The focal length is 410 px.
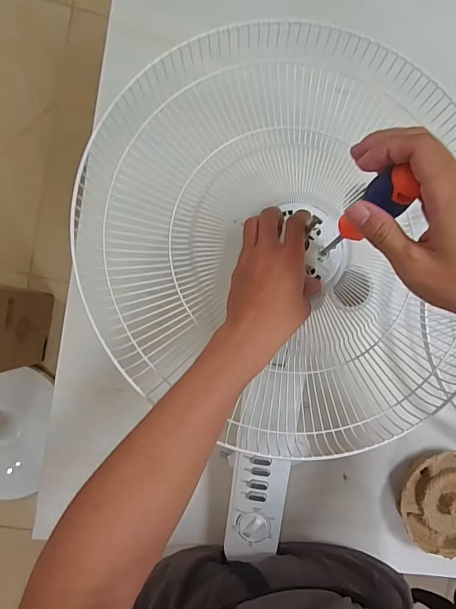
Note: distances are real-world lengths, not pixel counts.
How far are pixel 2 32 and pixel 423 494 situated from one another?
1.594 m

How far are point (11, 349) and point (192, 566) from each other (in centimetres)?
79.7

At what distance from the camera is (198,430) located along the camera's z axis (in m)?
0.329

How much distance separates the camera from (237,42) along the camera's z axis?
459 mm

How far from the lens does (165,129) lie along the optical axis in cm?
46.9

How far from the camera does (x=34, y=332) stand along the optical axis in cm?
117.9

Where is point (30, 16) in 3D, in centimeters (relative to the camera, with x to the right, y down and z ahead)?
(-54.6, -79.7, 132.3)

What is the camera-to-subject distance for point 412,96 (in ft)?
1.531

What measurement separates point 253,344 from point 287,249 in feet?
0.309

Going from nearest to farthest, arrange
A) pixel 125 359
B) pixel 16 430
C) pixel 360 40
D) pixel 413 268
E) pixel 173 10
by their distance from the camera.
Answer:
pixel 413 268, pixel 125 359, pixel 360 40, pixel 173 10, pixel 16 430

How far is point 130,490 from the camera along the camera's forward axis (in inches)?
11.85

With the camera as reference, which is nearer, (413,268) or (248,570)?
(413,268)

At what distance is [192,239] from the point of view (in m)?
0.460

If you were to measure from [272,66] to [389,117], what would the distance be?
14.2 centimetres

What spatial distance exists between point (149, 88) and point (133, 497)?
38.4 cm

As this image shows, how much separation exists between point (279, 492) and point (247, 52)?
0.518 m

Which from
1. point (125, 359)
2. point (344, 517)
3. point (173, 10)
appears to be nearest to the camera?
point (125, 359)

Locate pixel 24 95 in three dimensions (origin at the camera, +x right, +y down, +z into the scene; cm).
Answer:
(-57.9, -59.3, 134.0)

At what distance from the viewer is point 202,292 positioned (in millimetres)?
453

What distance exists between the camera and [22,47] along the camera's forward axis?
1340mm

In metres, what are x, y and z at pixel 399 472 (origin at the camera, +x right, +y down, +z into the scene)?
(0.274, 0.269, 0.611)

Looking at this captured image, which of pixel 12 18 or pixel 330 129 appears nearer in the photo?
pixel 330 129

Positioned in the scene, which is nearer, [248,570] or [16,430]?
[248,570]
